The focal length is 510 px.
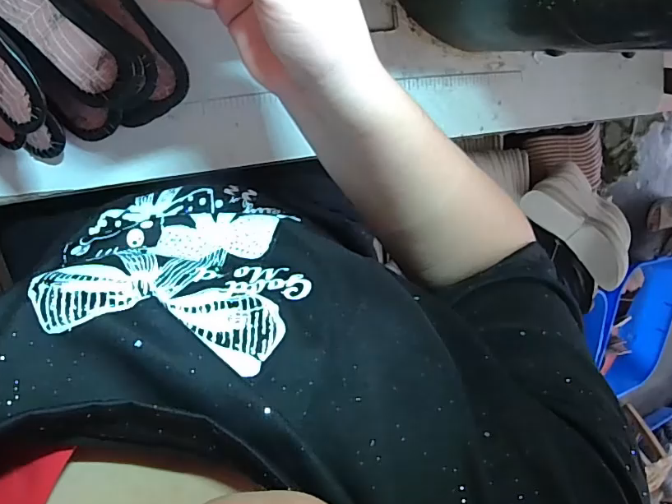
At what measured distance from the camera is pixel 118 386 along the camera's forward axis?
186 mm

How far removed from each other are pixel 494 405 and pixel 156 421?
0.463 ft

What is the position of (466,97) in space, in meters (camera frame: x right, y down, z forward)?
(0.140, -0.151, 0.489)

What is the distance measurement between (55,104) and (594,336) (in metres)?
1.660

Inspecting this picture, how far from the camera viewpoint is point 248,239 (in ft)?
0.966

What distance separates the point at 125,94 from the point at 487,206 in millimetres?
256

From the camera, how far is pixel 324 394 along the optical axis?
21.2cm

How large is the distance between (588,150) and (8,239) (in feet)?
3.453

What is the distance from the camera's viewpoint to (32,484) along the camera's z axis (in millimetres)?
160

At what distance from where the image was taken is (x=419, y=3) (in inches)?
16.76

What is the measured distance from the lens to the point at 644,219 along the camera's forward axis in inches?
62.75

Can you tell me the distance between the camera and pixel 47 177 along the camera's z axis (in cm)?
37.0

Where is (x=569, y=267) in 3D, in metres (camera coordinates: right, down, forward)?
(0.474, 0.040, 0.933)

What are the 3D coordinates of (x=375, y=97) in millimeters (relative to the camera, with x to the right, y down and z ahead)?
(21, -73, 238)

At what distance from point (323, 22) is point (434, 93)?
289 mm

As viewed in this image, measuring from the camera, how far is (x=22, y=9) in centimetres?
25.3

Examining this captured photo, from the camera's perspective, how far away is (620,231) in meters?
0.905
